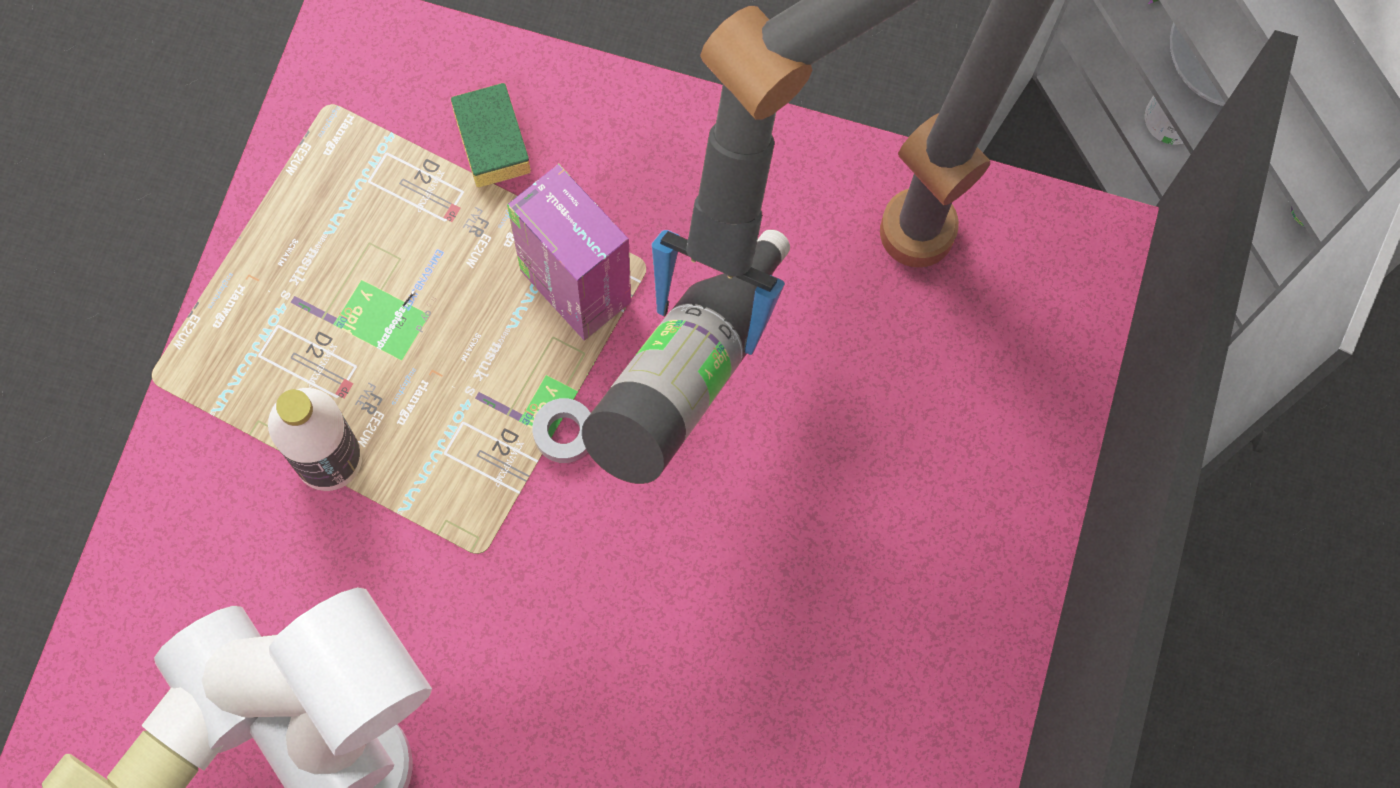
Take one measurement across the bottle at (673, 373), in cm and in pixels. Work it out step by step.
Actual span ≈ 7.4 cm
Opposite edges: (640, 349), (712, 401)
Span in pixels = √((712 − 640)² + (401 − 349)²) = 89 px
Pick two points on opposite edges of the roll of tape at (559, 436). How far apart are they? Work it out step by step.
Actual span ≈ 6.3 cm
Opposite edges: (558, 462), (562, 398)
Span in pixels = √((562 − 558)² + (462 − 398)²) = 64 px
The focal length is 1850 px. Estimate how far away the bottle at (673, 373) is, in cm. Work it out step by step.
Distance = focal length × actual span / span in pixels = 1850 × 7.4 / 89 = 153.8 cm
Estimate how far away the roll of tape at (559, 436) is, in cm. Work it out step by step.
Distance = focal length × actual span / span in pixels = 1850 × 6.3 / 64 = 182.1 cm
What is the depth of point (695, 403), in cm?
152.7
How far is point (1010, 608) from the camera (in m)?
1.76
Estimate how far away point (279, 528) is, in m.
1.77
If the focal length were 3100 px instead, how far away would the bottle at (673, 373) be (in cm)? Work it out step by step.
Distance = focal length × actual span / span in pixels = 3100 × 7.4 / 89 = 257.8 cm
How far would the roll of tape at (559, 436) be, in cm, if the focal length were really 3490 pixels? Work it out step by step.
Distance = focal length × actual span / span in pixels = 3490 × 6.3 / 64 = 343.5 cm
